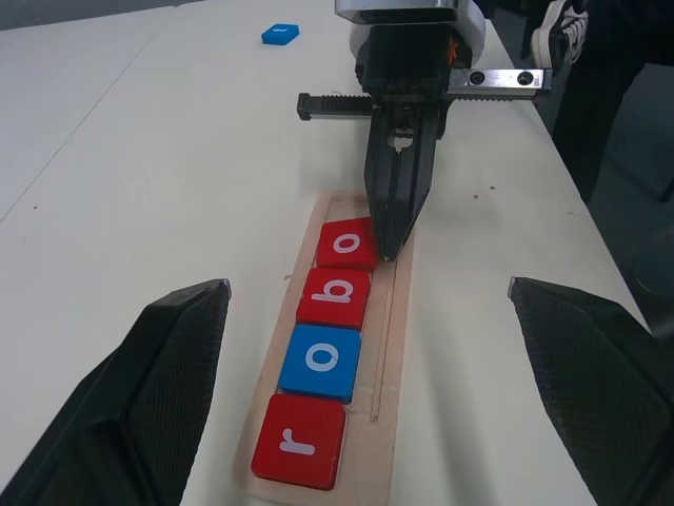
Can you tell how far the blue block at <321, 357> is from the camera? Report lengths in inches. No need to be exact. 7 in
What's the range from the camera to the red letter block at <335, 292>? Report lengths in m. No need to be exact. 0.20 m
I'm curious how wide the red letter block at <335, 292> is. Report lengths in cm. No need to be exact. 3 cm
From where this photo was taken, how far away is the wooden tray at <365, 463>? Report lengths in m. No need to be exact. 0.15 m
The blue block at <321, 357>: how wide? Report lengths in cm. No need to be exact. 3 cm
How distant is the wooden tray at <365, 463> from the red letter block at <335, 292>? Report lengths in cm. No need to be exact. 7 cm
